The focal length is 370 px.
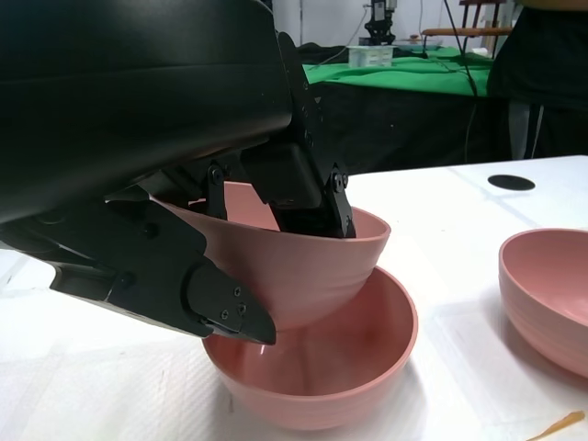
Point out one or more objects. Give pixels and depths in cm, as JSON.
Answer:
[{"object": "held bowl", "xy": [303, 266], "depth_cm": 13.0}]

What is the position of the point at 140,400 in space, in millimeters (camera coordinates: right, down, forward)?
(-98, 111, 222)

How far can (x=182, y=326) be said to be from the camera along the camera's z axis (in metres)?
0.099

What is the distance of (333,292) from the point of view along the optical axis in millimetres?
144

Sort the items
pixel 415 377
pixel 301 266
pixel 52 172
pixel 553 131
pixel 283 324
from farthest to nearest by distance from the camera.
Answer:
pixel 553 131 > pixel 415 377 > pixel 283 324 > pixel 301 266 > pixel 52 172

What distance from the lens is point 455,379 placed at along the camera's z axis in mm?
228

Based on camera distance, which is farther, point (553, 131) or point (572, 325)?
point (553, 131)

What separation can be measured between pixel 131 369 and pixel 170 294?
0.187 metres

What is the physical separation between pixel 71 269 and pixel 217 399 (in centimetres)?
17.1

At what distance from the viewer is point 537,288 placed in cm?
28.1

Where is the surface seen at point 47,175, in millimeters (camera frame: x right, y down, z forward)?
(-38, -7, 55)

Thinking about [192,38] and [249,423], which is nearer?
[192,38]

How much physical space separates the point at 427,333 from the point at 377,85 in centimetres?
68.9

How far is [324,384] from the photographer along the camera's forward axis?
0.726 feet

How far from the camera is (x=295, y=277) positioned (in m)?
0.132

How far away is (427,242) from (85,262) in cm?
35.1

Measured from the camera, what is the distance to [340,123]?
84.8cm

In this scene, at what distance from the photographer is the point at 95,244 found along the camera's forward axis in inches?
2.99
